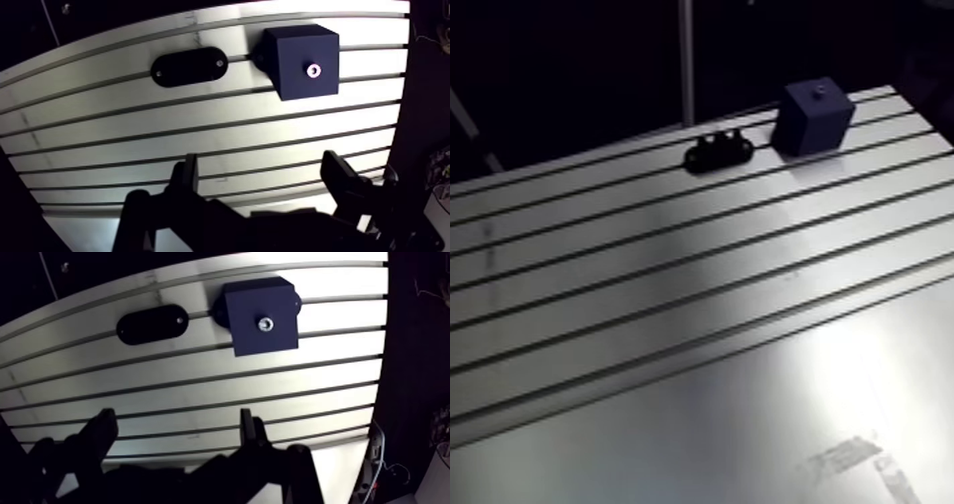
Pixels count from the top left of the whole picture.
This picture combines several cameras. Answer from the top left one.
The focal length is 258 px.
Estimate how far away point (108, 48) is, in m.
0.328
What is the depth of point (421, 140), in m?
1.560
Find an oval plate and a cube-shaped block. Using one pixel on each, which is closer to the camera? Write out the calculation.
Oval plate: pixel (190, 66), depth ≈ 32.8 cm
Cube-shaped block: pixel (302, 59), depth ≈ 26.4 cm
Compare the depths: 26.4 < 32.8
Closer to the camera: cube-shaped block
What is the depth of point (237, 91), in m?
0.365
